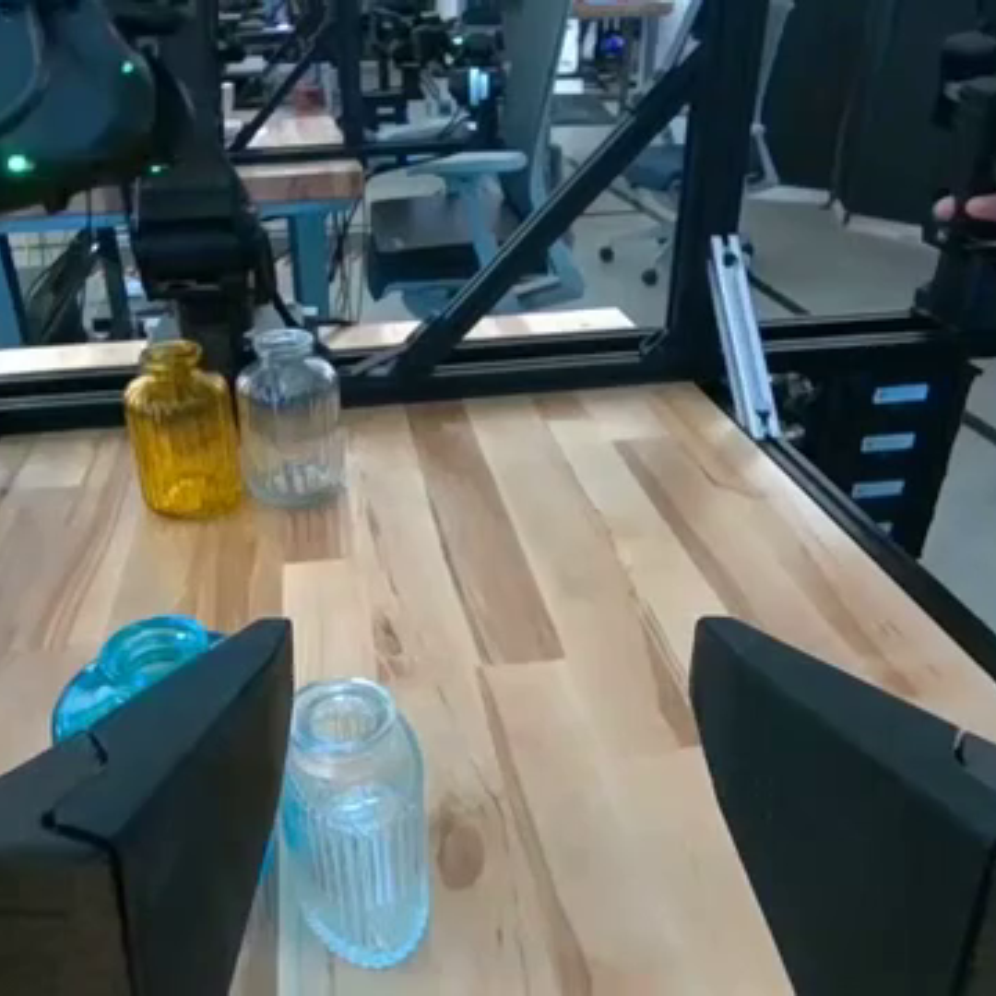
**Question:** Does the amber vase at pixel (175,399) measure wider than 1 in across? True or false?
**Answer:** true

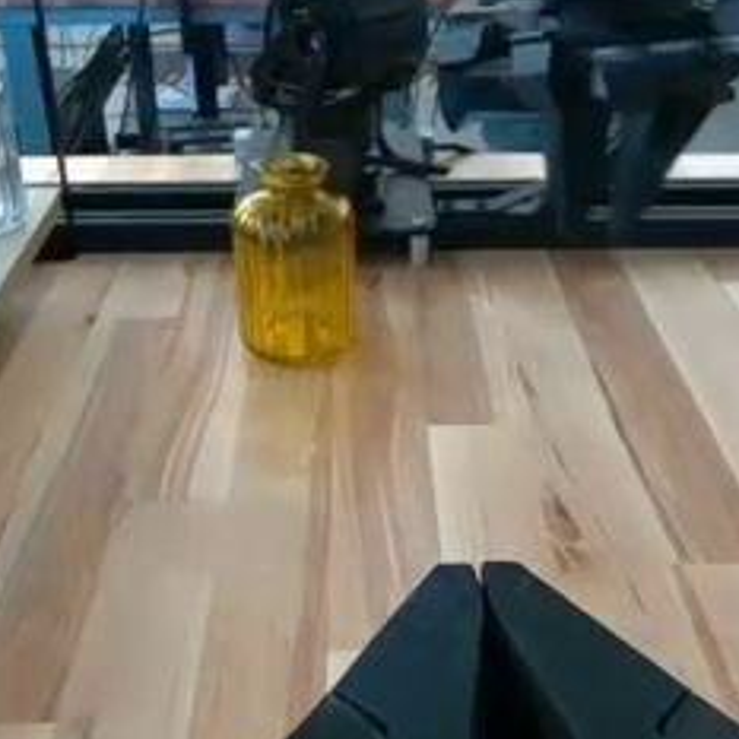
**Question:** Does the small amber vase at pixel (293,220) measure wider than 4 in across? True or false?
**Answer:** false

